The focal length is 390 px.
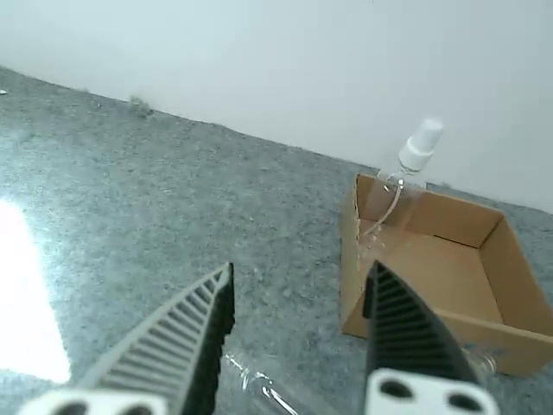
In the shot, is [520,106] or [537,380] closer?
[537,380]

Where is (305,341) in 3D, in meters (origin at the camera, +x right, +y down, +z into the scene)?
(0.023, 0.101, 0.303)

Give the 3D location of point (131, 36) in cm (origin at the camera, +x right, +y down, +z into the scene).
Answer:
(-18.4, -22.2, 50.0)

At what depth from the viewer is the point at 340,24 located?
17.10 inches

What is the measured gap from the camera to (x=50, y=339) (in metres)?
0.260

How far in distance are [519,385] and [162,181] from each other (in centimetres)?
36.6

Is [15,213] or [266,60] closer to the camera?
[15,213]

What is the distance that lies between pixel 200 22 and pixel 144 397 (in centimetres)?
47.8

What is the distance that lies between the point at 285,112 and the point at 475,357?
1.157 feet

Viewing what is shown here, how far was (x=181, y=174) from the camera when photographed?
416mm

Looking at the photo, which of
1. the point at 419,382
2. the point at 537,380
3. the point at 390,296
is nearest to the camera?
the point at 419,382

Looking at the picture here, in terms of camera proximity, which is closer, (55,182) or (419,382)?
(419,382)

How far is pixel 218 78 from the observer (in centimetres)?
50.9

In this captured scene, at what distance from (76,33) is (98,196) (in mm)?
280

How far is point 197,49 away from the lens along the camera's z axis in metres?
0.493

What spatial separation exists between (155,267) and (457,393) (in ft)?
0.932

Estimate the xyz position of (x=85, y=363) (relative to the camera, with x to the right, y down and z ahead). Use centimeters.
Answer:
(-12.4, 9.9, 25.4)

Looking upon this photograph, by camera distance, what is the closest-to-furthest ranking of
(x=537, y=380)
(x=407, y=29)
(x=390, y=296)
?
(x=390, y=296) → (x=537, y=380) → (x=407, y=29)

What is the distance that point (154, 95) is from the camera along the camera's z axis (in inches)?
21.50

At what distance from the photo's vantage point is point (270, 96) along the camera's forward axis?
20.01 inches

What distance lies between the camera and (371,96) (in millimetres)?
481

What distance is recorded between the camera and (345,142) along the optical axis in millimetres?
529

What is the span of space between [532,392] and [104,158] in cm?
44.3
